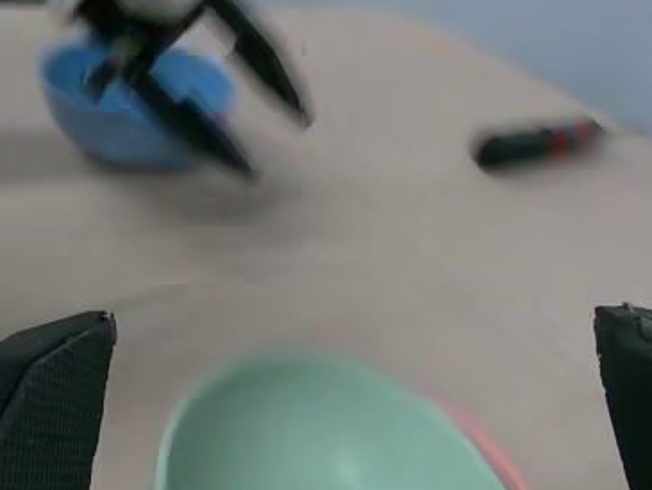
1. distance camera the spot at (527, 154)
602 millimetres
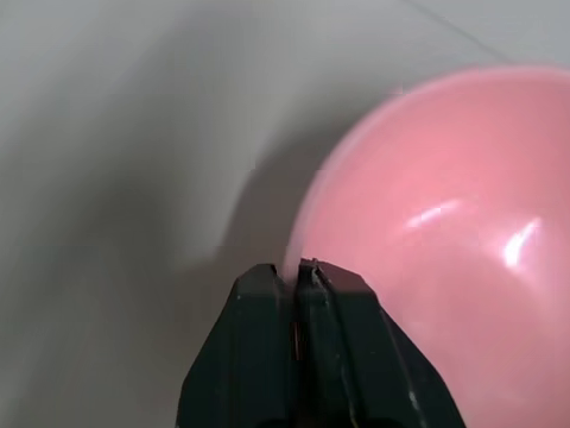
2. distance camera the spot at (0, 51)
141 millimetres
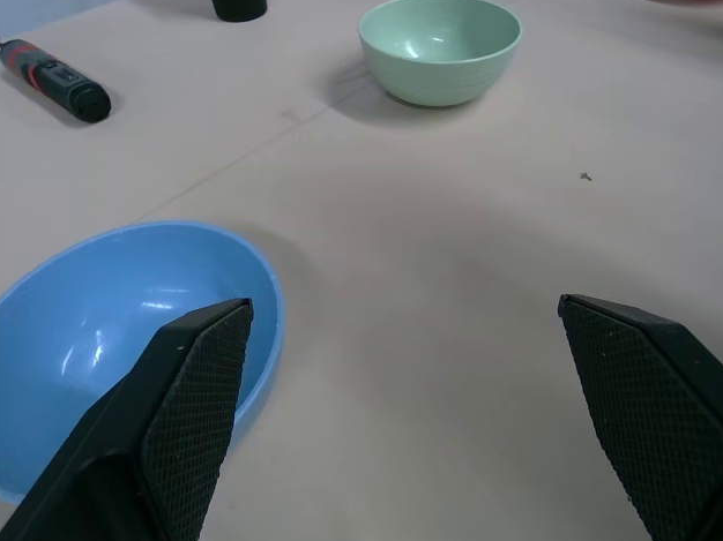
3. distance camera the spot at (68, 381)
228 millimetres
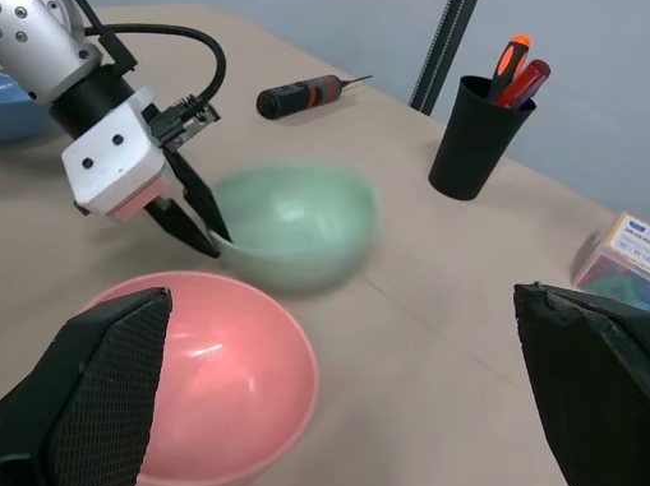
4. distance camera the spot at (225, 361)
319 millimetres
